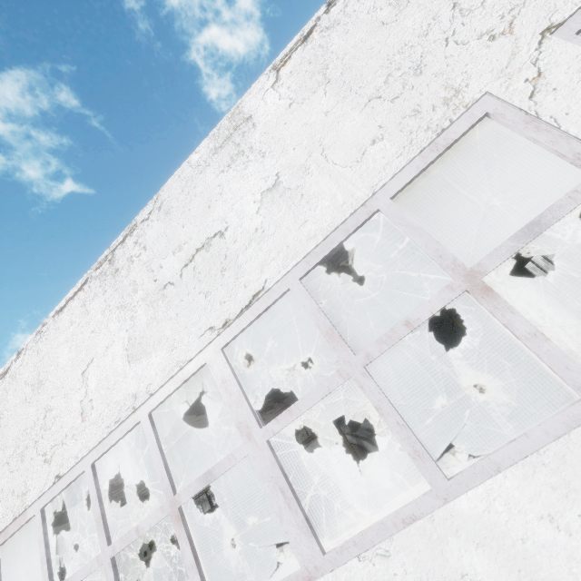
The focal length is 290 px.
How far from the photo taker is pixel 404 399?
18.7 meters

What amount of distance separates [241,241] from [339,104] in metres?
2.05

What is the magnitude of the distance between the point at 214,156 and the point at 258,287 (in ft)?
7.51

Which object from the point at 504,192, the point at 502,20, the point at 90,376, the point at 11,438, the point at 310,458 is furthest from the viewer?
the point at 504,192

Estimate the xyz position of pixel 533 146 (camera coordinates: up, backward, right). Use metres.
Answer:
(1.31, -2.64, 2.21)

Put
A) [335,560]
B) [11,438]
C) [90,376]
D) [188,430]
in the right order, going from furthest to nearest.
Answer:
1. [188,430]
2. [11,438]
3. [90,376]
4. [335,560]

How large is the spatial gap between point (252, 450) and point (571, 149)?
4035 mm

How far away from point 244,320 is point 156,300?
1587 millimetres

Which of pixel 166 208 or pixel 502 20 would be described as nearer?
pixel 502 20

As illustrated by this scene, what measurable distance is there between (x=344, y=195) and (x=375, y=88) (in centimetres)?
135

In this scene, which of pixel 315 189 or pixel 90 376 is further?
pixel 90 376

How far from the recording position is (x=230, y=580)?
978 centimetres

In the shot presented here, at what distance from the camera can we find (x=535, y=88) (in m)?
2.61

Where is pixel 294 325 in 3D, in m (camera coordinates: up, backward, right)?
(-1.18, -9.83, 0.14)

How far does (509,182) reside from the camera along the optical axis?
10.6m

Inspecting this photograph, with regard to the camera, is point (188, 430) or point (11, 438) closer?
point (11, 438)

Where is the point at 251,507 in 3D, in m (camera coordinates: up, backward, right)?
(-10.25, -13.75, -1.87)

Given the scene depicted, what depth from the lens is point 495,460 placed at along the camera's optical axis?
7.22 ft

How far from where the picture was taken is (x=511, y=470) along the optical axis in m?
2.12

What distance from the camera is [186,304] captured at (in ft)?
13.0

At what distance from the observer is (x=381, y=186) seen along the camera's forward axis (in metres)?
3.07

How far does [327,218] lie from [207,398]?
952 cm

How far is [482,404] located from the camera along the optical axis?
877 centimetres
